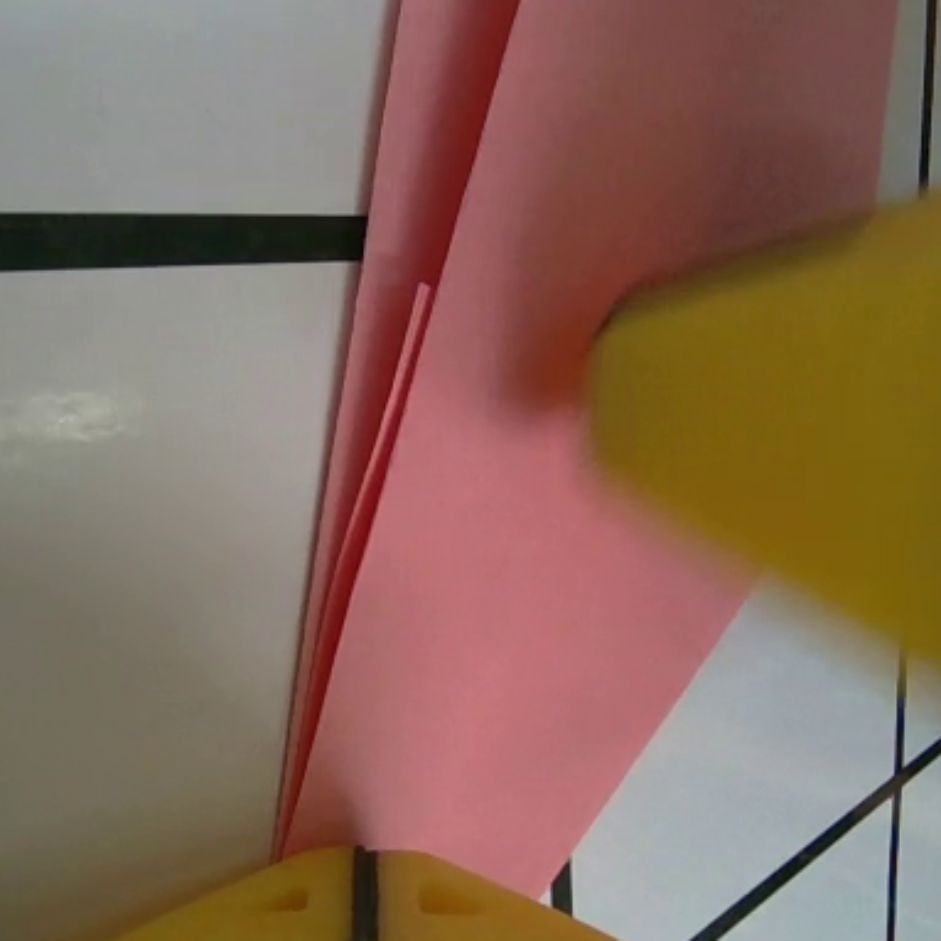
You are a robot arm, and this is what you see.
> How far do the fingertips need to slide left or right to match up with the pink paper at (689, 99)? Reply in plain English.
In the left-right direction, the pink paper at (689, 99) is displaced from the claw by 1.5 inches right.
> How far forward of the tool tip is the pink paper at (689, 99), along the tool axis? Reply in plain English.
The along-axis distance from the fingertips to the pink paper at (689, 99) works out to 2.3 inches.
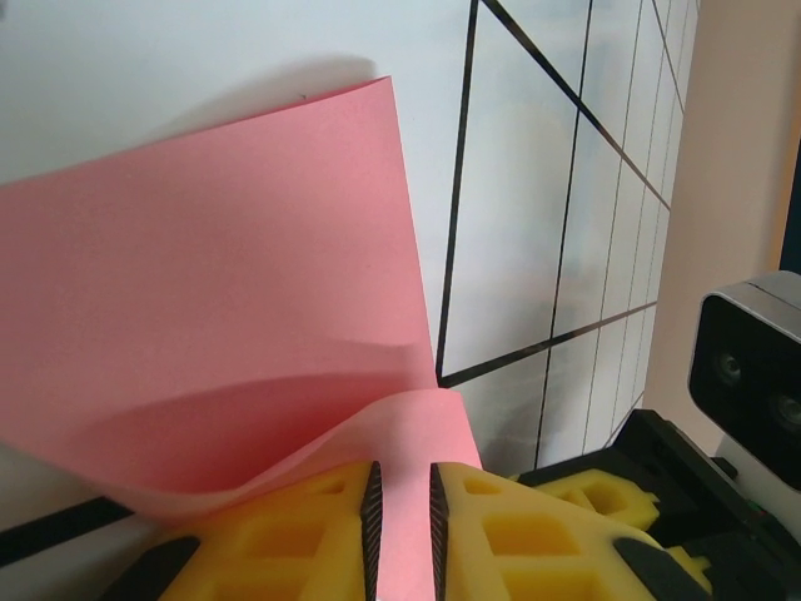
> How far do the fingertips need to slide left or right to match up with the salmon-pink paper sheet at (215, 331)? Reply in plain English.
In the left-right direction, the salmon-pink paper sheet is displaced from the claw by 1.1 inches left.
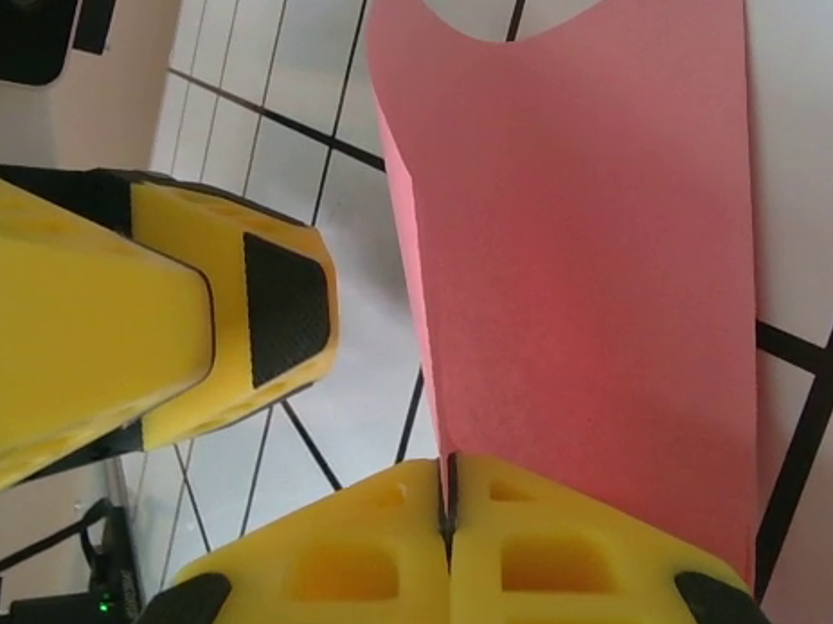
> How far do the fingertips need to slide left or right to match up with the thin salmon-pink paper sheet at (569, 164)? Reply in plain English.
In the left-right direction, the thin salmon-pink paper sheet is displaced from the claw by 1.0 inches right.
